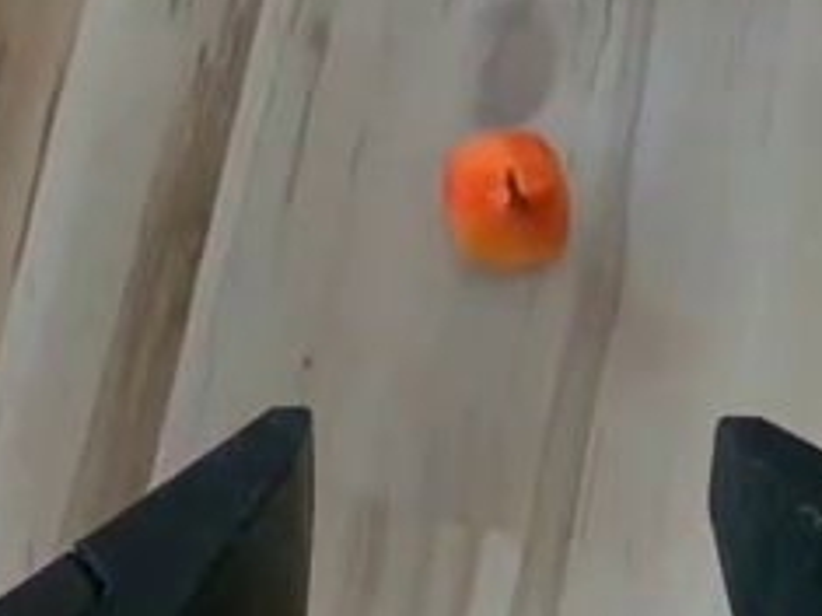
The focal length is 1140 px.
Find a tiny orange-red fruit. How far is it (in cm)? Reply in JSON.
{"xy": [505, 180], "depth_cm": 24.4}
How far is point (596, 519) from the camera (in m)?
0.259
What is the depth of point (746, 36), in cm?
27.2
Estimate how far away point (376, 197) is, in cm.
27.2
